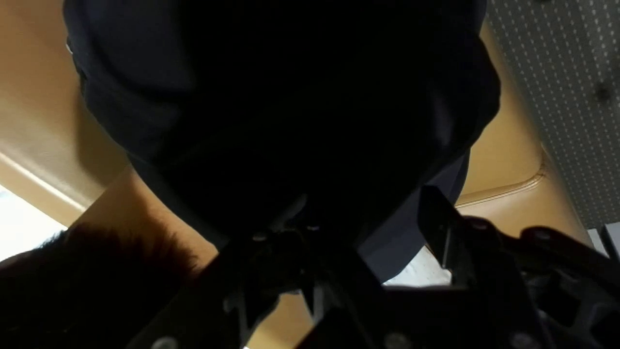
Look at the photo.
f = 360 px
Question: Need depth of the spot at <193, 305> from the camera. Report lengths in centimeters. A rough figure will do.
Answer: 9

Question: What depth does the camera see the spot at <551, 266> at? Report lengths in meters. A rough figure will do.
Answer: 0.11

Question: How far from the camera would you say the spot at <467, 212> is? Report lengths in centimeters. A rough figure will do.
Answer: 99

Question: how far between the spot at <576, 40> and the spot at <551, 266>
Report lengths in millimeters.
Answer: 1303

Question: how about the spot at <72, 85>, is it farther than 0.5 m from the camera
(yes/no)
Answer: yes

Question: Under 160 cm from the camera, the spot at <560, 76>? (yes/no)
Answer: yes

